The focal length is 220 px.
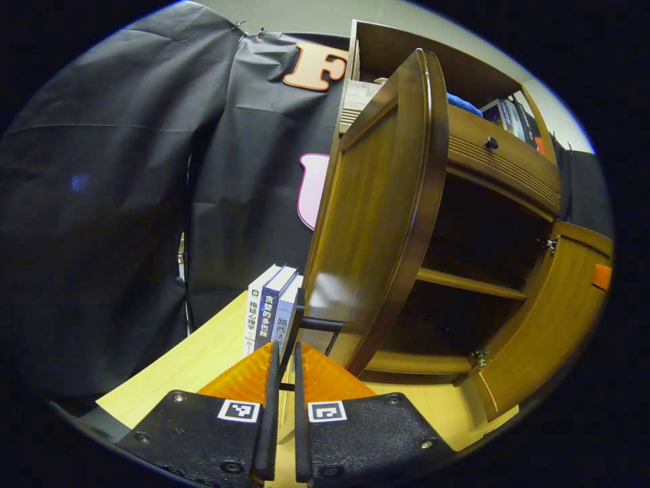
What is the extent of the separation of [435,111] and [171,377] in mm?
537

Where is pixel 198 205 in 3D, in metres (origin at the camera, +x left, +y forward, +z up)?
(0.347, 0.519, 0.124)

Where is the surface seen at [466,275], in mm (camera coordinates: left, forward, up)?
(-306, 386, -72)

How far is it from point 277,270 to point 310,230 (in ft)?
0.685

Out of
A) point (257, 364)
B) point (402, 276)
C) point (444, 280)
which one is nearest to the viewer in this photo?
point (257, 364)

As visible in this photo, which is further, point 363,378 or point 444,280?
point 363,378

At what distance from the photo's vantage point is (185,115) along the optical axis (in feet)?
1.118

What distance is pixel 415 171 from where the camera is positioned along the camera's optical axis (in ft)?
0.346

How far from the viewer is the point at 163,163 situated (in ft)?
1.109

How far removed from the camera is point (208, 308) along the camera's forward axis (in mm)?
643

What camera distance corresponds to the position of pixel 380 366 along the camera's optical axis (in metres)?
0.408

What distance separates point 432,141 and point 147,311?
73.6 centimetres

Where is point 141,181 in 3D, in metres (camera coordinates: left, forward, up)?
(0.362, 0.304, 0.149)

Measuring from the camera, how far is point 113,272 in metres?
0.306

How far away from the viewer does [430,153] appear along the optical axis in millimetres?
97

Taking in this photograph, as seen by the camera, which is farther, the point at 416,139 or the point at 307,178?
the point at 307,178

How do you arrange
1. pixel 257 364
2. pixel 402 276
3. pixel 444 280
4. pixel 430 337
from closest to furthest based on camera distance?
1. pixel 257 364
2. pixel 402 276
3. pixel 444 280
4. pixel 430 337

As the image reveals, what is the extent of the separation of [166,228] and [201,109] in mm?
371

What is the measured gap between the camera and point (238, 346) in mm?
439

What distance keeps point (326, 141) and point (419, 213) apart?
0.565m

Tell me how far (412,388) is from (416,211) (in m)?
0.575

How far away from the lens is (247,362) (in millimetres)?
97

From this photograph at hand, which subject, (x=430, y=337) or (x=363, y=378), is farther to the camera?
(x=430, y=337)
